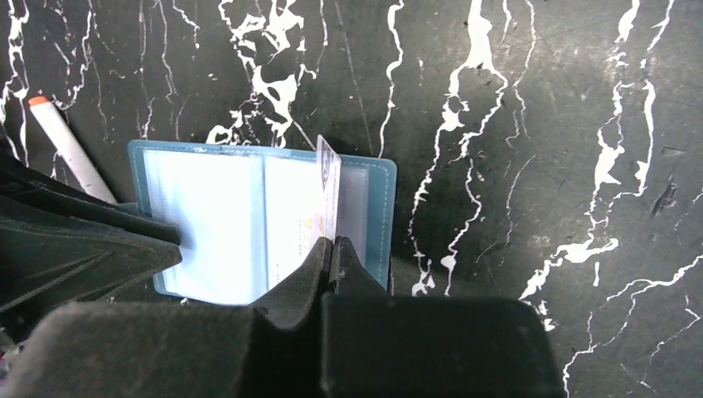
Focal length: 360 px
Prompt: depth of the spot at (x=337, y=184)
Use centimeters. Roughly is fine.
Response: 17 centimeters

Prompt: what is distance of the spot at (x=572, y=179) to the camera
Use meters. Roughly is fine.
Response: 0.15 meters

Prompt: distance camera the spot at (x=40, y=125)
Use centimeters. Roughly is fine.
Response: 27 centimeters

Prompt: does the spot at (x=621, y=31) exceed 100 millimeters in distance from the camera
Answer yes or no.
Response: yes

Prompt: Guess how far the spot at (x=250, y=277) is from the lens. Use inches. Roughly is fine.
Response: 9 inches

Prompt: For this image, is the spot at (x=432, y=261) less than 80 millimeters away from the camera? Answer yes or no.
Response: no

